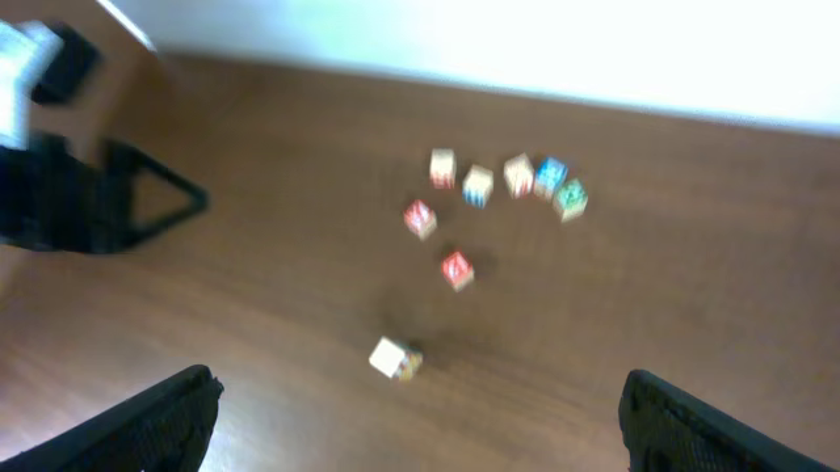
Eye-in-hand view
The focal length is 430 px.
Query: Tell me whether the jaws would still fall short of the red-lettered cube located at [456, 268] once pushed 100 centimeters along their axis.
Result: No
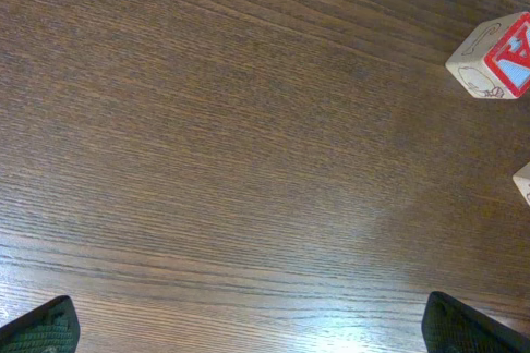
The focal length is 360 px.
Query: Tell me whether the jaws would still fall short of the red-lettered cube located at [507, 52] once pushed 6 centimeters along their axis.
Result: Yes
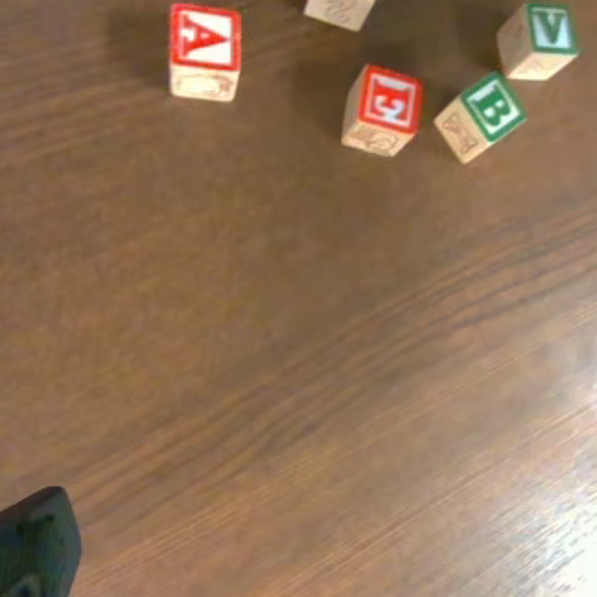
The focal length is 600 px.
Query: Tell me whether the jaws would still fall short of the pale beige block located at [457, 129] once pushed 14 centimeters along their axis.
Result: Yes
